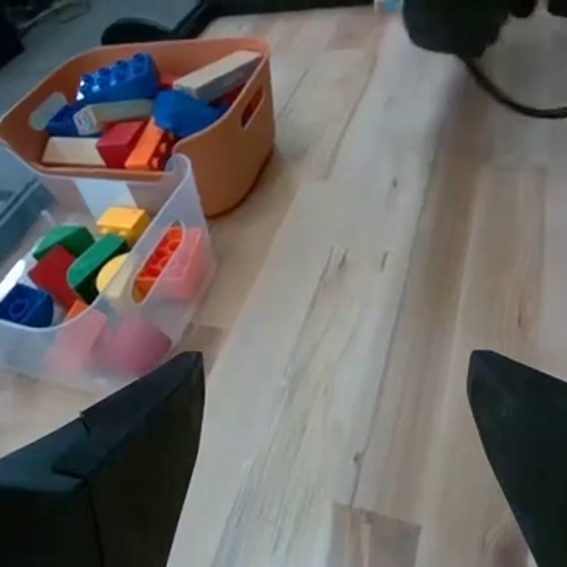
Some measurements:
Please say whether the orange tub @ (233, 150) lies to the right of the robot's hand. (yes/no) No
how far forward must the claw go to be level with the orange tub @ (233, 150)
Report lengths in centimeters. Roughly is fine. 28 cm
